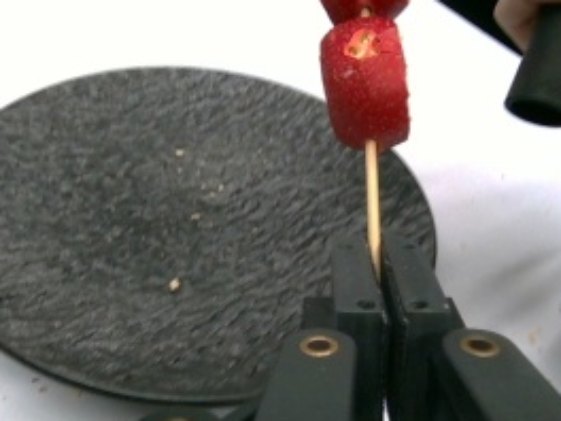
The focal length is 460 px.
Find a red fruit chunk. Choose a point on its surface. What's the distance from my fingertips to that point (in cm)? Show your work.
Where the fingertips would meet: at (364, 277), depth ~ 11.4 cm
Red fruit chunk: at (360, 56), depth ~ 9.7 cm
Forward = object depth - fingertip depth = 9.7 - 11.4 = -1.7 cm
Right of the fingertips ~ -0.2 cm
Down from the fingertips ~ -4.8 cm
Total distance = sqrt(forward**2 + right**2 + down**2) = sqrt((-1.7)**2 + (-0.2)**2 + (-4.8)**2) = 5.1 cm
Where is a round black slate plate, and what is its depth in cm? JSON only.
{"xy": [147, 177], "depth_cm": 21.9}
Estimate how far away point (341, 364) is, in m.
0.07
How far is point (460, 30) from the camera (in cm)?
50.3
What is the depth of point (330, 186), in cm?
24.3
